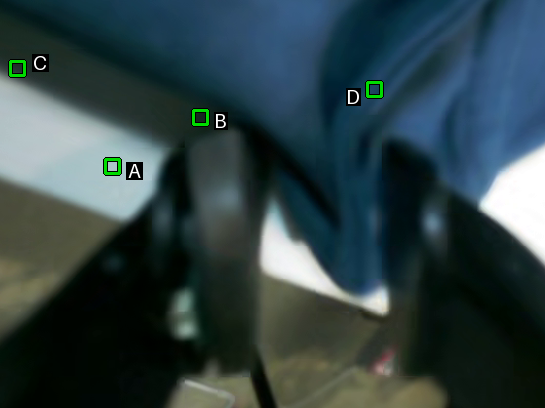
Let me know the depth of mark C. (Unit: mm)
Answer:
Approx. 112 mm
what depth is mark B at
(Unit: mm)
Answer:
Approx. 117 mm
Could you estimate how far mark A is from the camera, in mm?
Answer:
Approx. 125 mm
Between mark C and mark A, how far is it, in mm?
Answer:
Approx. 26 mm
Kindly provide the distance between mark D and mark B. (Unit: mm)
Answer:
Approx. 36 mm
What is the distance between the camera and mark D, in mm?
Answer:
Approx. 106 mm
